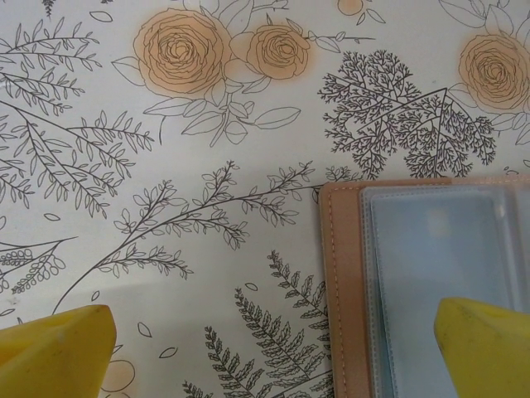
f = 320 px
- find the forward offset of the wallet @ 409,244 from the fingertips along the gripper's axis
Answer in mm. Answer in JSON.
- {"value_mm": 45}
- Left or right: where is the wallet @ 409,244 relative to the jaws? Answer in JSON.
- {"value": "right"}
